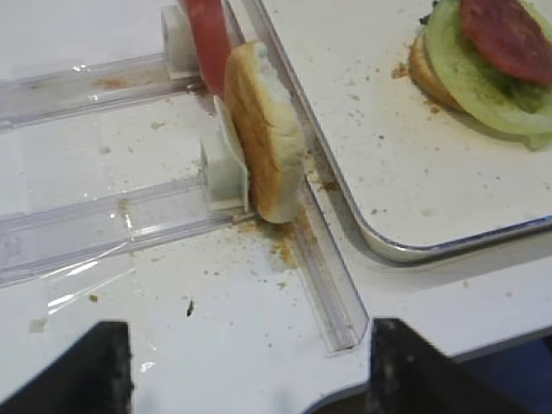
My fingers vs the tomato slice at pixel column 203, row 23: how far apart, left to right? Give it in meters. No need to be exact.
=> Roughly 0.02 meters left for the tomato slice at pixel column 203, row 23.
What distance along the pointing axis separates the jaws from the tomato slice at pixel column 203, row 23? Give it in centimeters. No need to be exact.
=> Something like 23 centimeters.
